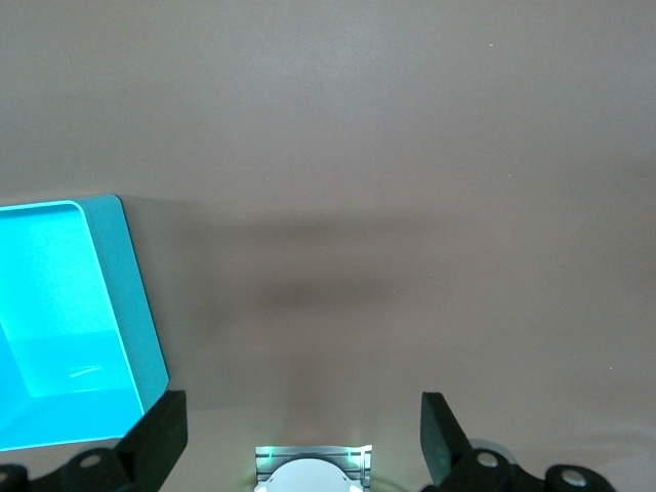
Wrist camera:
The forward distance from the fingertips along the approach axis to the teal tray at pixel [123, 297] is 0.34 m.
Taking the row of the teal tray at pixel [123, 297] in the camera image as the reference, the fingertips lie below it.
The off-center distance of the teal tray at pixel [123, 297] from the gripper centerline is 0.26 m left.
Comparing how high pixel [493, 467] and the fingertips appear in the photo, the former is lower.
